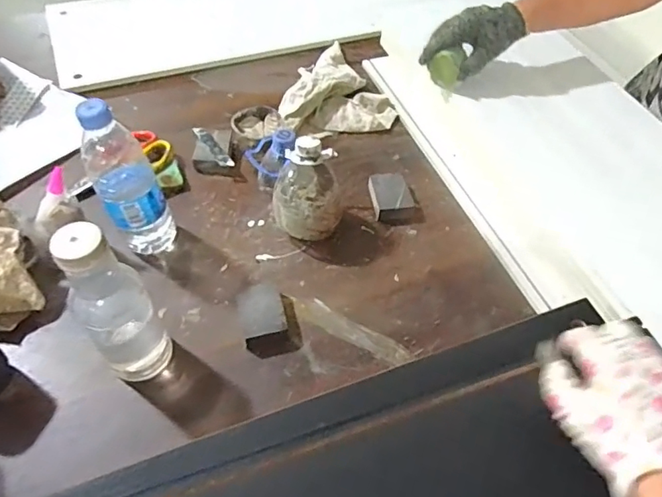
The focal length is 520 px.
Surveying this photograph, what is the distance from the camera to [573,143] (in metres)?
0.71

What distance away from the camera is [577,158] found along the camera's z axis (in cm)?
69.9

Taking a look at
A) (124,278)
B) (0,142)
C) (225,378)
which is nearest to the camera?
(124,278)

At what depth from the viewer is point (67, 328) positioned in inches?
23.89

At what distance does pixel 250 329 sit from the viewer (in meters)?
0.59

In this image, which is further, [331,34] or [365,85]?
[331,34]

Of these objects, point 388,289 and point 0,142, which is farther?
point 0,142

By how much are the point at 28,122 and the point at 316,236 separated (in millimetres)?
490

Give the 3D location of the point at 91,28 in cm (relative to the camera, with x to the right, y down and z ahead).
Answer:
(-41.4, -38.7, 93.3)

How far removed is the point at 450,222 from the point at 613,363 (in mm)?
384

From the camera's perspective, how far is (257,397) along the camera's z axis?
557 millimetres

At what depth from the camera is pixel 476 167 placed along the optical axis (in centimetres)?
75.2

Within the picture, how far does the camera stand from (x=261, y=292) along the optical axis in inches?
24.17

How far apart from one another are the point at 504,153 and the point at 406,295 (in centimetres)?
27.9

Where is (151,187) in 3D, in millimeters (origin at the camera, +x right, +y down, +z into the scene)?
(-202, -72, 613)

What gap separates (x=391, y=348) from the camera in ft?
1.97

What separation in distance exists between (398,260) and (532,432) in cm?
32.1

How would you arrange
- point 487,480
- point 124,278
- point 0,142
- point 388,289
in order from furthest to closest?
point 0,142 > point 388,289 > point 124,278 > point 487,480

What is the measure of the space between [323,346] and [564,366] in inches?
11.03

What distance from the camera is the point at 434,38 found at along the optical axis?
73.5cm

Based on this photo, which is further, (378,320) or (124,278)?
(378,320)

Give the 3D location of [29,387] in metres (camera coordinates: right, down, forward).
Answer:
(-0.304, 0.140, 0.572)

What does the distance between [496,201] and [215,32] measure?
0.60 m
